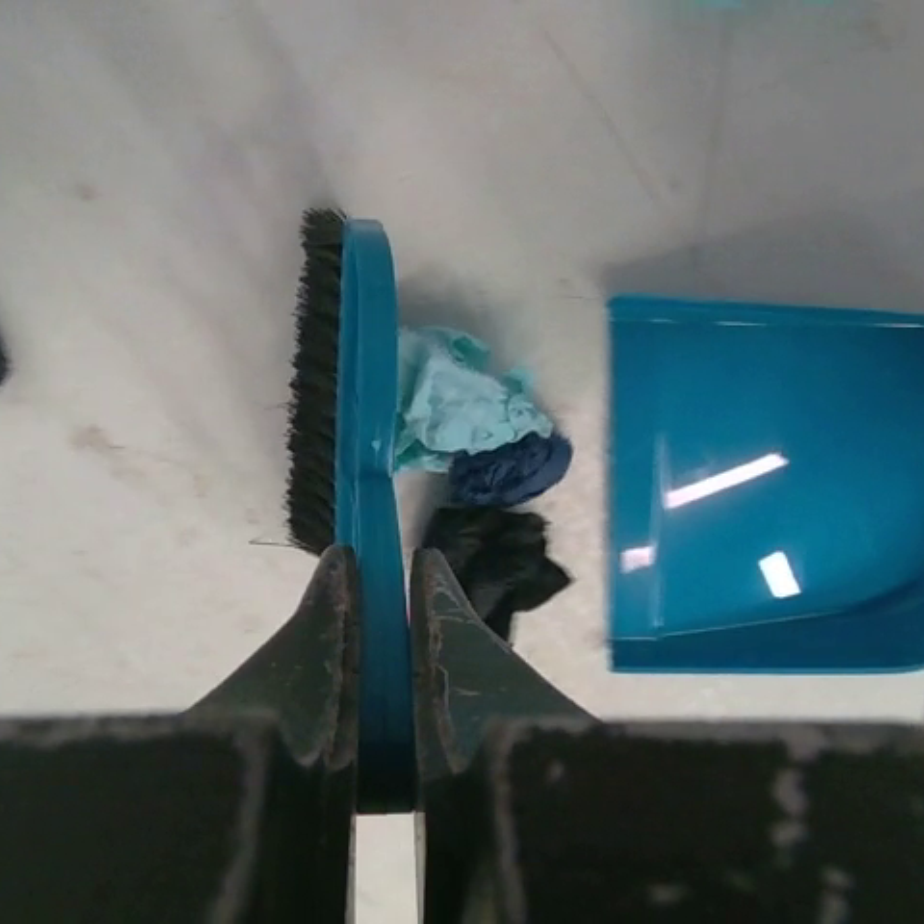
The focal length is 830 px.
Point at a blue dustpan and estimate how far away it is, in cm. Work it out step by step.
Location: (836, 489)
Endpoints: (892, 668), (894, 314)
Apparent span = √((894 - 892)² + (668 - 314)²) = 354 px
True span ≈ 11.3 cm
Depth = focal length · true span / apparent span = 830 · 11.3 / 354 = 26.5 cm
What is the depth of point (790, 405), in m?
0.247
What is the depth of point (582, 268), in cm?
23.1
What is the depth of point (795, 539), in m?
0.263
